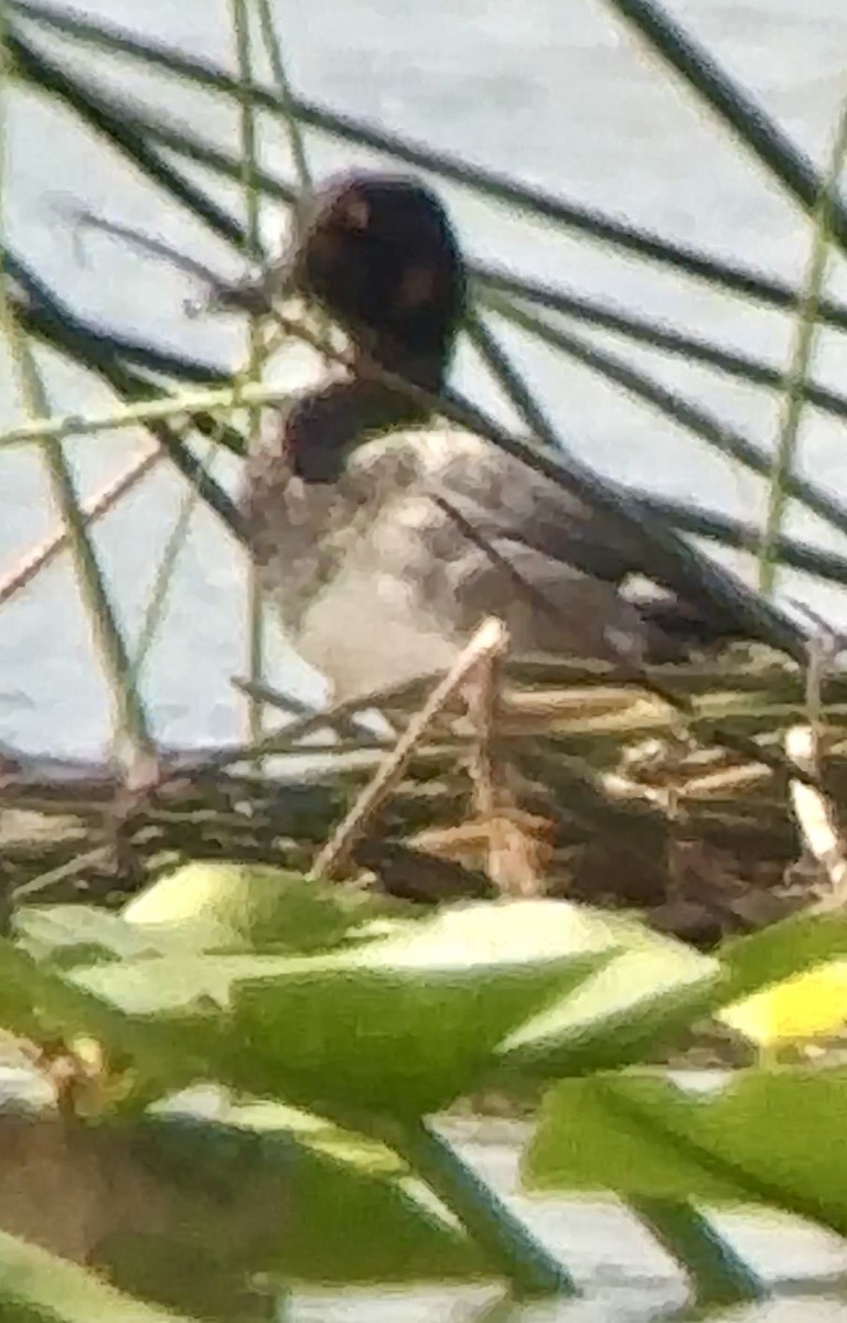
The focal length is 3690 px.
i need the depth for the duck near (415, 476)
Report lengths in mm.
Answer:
1679 millimeters
